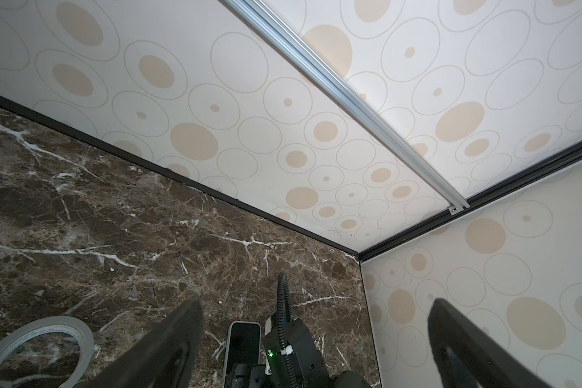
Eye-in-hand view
the tape roll @ [67, 325] offset from fingertips along pointing direction ... 13.4 cm.
gripper aim correction toward the tape roll @ [67, 325] ... Left 33.8 cm / down 21.3 cm.
